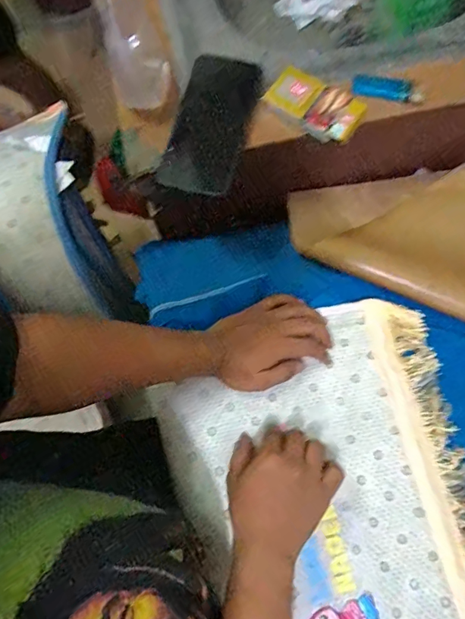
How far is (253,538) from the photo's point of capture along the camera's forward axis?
399 millimetres

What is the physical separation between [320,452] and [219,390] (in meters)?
0.138

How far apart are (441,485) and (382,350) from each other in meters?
0.165

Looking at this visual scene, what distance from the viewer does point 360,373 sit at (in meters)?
0.533

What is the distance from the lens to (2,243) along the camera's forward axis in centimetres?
58.9

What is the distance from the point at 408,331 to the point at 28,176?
53.8cm

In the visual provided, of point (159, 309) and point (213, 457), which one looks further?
point (159, 309)

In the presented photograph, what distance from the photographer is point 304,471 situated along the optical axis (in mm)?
437

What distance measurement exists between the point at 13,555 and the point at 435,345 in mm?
494

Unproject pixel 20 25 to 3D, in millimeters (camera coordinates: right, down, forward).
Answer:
(-493, -660, 1012)

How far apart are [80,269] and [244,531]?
0.411m

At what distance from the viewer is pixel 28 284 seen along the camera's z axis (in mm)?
613

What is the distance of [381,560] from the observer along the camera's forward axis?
48.6cm

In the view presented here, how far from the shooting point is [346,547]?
1.598 ft

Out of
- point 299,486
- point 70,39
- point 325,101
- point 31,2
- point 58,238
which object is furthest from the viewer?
point 70,39

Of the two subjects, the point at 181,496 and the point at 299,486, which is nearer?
the point at 299,486

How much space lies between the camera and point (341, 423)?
1.719 ft

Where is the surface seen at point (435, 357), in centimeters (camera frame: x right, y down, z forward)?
(24.0, 5.7, 51.4)

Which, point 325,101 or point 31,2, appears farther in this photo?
point 31,2

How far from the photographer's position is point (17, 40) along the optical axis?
3.364 feet

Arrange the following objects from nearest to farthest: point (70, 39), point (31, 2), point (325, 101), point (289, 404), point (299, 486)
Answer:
point (299, 486), point (325, 101), point (289, 404), point (31, 2), point (70, 39)

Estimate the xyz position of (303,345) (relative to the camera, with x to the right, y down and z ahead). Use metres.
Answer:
(0.084, 0.043, 0.514)

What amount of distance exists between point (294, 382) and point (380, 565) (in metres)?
0.220
